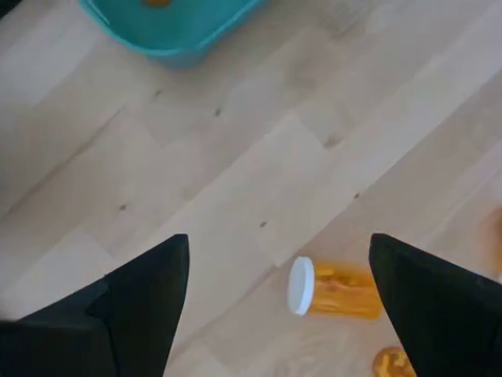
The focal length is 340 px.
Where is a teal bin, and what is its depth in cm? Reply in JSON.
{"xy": [173, 31], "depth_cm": 27.2}
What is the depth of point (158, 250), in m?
0.09
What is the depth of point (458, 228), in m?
0.30
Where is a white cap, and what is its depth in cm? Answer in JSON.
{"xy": [301, 278], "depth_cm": 26.1}
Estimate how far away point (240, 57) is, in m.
0.28
